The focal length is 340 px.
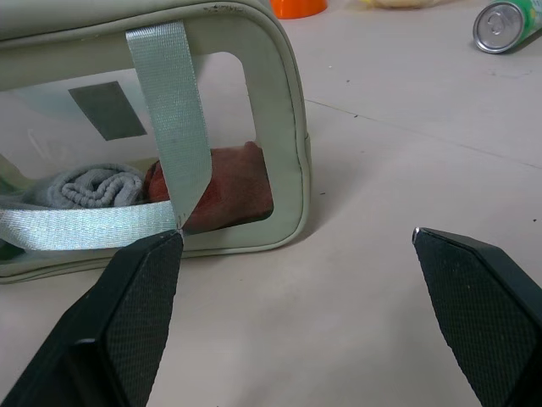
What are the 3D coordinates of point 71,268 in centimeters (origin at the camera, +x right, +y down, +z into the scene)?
(-13.2, 4.4, 22.4)

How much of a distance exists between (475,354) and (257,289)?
133mm

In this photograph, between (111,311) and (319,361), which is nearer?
(111,311)

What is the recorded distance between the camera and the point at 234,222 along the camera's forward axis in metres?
0.216

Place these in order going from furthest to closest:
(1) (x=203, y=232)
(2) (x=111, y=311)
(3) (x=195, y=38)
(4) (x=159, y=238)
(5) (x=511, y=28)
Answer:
(5) (x=511, y=28)
(1) (x=203, y=232)
(3) (x=195, y=38)
(4) (x=159, y=238)
(2) (x=111, y=311)

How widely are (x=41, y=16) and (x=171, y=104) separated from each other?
2.30 inches

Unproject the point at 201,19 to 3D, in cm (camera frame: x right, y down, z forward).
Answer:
(-2.8, -7.9, 14.1)

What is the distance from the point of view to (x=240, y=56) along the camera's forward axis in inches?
6.06

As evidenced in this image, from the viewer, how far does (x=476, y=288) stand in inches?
2.86

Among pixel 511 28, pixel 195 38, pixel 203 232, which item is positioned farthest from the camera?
pixel 511 28

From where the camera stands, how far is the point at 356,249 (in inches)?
7.95

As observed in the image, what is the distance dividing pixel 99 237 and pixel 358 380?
0.153 m

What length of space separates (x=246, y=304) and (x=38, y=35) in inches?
6.31

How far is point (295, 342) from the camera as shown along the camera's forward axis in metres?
0.166

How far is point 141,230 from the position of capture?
0.189m

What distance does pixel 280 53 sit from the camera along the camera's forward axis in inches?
6.04

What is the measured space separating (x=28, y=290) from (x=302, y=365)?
0.188 metres

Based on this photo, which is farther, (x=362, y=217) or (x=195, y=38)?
(x=362, y=217)

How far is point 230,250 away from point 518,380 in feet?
0.552

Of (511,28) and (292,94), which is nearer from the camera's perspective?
(292,94)

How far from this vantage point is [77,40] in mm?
139

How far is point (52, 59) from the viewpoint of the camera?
143 millimetres

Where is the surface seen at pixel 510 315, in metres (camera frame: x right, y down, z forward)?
(0.047, 0.021, 0.063)
